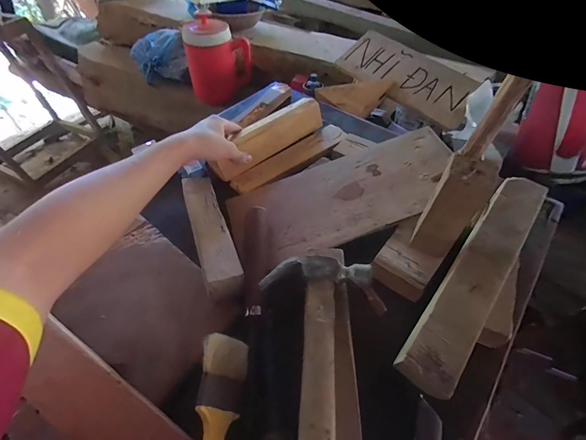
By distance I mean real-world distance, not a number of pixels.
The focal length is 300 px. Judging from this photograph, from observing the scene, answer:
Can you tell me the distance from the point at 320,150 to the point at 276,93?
20.2 centimetres

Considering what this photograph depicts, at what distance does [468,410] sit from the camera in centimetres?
30.7

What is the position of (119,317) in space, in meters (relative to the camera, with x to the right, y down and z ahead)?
(-0.203, 0.114, 0.349)

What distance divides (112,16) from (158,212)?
1300 mm

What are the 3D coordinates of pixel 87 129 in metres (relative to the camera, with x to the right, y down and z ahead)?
(-1.273, -0.558, 1.852)

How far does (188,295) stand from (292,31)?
40.61 inches

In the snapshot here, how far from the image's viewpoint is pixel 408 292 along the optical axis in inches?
14.36

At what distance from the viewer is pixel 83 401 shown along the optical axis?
0.859ft

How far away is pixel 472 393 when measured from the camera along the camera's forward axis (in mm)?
317

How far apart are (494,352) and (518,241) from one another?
0.126 metres

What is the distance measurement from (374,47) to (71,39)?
5.324ft

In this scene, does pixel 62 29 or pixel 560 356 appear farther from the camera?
pixel 62 29

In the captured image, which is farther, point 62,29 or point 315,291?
point 62,29

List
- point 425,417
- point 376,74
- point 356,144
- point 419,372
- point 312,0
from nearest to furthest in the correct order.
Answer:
1. point 419,372
2. point 425,417
3. point 356,144
4. point 376,74
5. point 312,0

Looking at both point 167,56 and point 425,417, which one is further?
point 167,56

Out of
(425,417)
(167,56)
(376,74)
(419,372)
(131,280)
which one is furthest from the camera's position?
(167,56)

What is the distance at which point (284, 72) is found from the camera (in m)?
0.959

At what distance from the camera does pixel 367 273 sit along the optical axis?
0.328m

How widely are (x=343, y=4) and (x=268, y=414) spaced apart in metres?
1.696

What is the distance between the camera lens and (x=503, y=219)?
0.361 metres

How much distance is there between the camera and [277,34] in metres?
1.038

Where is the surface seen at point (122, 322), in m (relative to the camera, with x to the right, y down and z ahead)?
(-0.197, 0.119, 0.346)

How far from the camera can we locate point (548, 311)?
903mm
